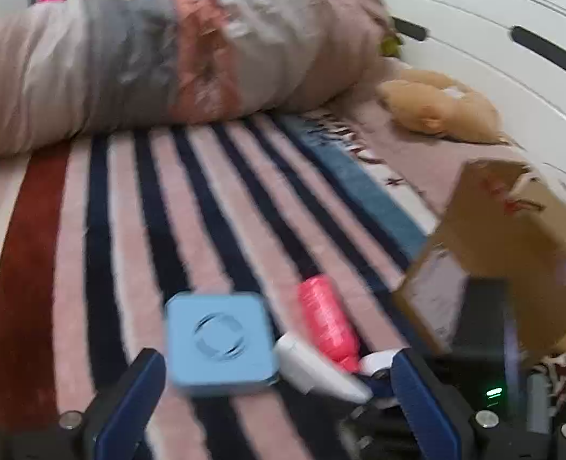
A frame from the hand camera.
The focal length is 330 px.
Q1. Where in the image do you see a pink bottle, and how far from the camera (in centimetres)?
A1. 326,325, 26.9 cm

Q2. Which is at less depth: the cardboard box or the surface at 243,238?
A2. The cardboard box.

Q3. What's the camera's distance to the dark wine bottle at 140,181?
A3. I don't see a dark wine bottle.

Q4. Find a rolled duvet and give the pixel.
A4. 118,64

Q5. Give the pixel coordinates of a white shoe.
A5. I'd need a view that shows the white shoe, and this one doesn't.

